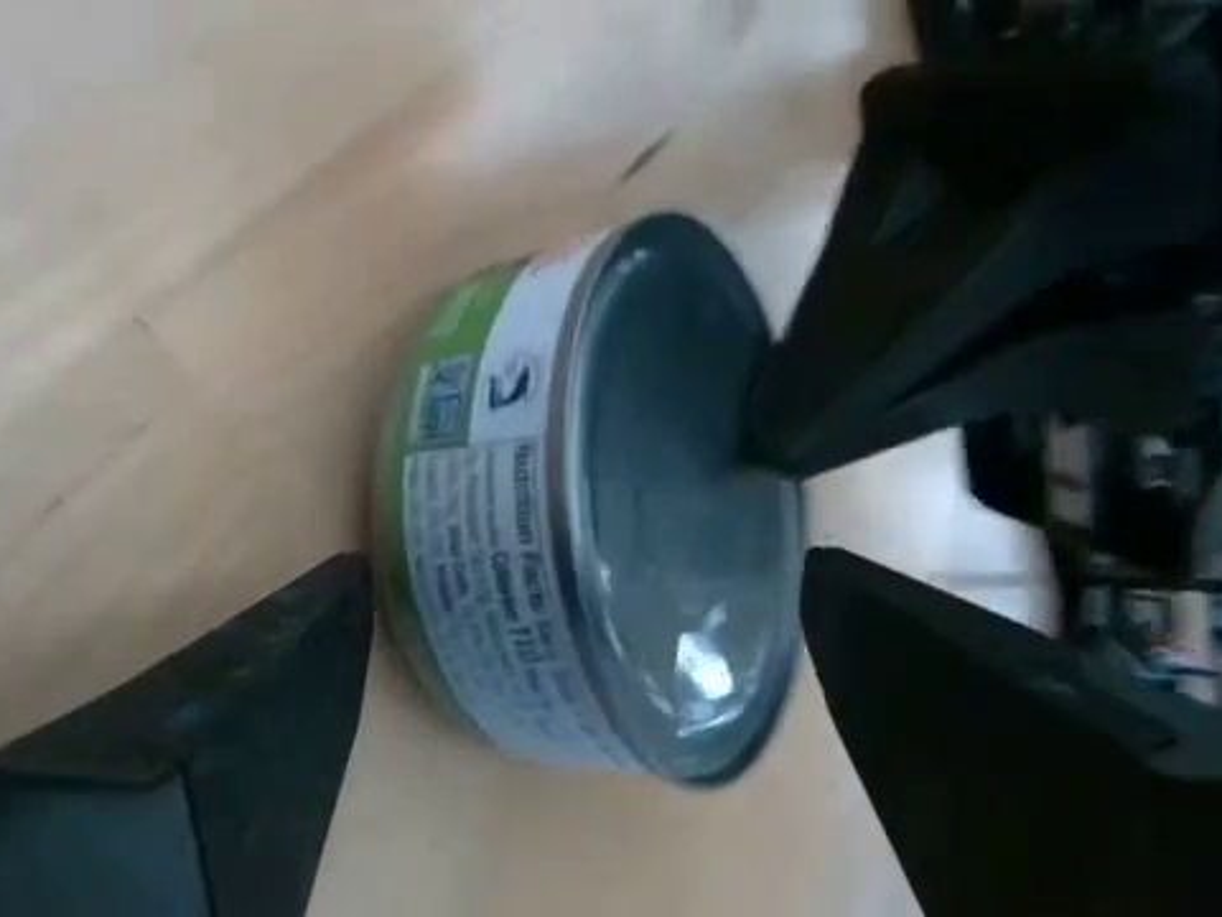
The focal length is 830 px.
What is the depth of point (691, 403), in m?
0.129
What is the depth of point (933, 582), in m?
0.320
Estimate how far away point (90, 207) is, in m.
0.091
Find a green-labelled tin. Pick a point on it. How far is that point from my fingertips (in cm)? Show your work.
Where the fingertips would meet: pixel (579, 601), depth ≈ 10.9 cm
Green-labelled tin: pixel (591, 543), depth ≈ 10.1 cm
Forward = object depth − fingertip depth = 10.1 − 10.9 = -0.8 cm
Right of the fingertips ≈ 0.1 cm
Down from the fingertips ≈ -0.8 cm
Straight-line distance = √(forward² + right² + down²) = √((-0.8)² + 0.1² + (-0.8)²) = 1.1 cm
